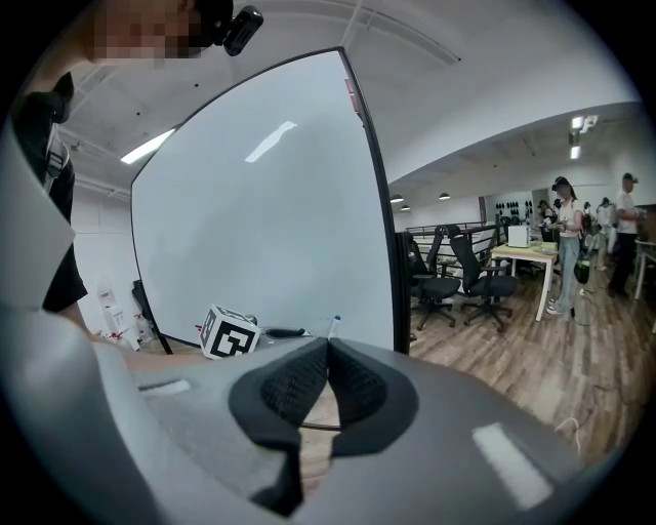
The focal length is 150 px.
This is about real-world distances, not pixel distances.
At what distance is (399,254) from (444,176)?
4351 mm

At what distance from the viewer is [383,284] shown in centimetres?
32.8

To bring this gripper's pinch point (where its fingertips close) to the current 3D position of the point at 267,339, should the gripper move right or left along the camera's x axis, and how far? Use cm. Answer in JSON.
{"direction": "left", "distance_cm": 10.2}

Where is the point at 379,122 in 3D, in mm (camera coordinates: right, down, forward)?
(1025, -2814, 2430)

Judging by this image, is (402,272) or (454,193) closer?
(402,272)

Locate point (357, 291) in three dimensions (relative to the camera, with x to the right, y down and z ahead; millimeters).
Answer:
(63, 68, 340)

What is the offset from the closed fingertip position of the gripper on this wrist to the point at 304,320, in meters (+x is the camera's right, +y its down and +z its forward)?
(-0.054, 0.097, 0.268)

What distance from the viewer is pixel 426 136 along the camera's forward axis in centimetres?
197.3

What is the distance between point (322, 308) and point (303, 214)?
0.219 meters

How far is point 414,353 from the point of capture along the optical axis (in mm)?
1228

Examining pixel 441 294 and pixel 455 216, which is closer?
pixel 441 294

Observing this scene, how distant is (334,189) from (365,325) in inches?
12.54

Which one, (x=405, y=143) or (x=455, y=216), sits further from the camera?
(x=455, y=216)

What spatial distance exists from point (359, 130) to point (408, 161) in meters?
3.218

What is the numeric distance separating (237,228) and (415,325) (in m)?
1.987

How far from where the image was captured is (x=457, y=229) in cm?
160.1

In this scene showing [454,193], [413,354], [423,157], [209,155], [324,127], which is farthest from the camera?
[454,193]

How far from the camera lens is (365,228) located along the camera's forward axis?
313mm

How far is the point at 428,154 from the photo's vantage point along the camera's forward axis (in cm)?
210.6

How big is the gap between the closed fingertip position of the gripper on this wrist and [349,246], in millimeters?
239

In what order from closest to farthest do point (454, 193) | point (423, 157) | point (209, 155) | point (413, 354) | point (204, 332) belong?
point (204, 332) → point (209, 155) → point (413, 354) → point (423, 157) → point (454, 193)

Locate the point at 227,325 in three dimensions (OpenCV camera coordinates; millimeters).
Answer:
(-139, 88, 180)

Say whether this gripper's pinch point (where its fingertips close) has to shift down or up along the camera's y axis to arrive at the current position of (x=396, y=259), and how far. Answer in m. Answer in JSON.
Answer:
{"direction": "up", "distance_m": 0.056}

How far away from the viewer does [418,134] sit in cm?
208.1

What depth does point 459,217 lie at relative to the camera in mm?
3194

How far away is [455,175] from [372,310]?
4.394m

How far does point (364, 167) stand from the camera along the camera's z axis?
291mm
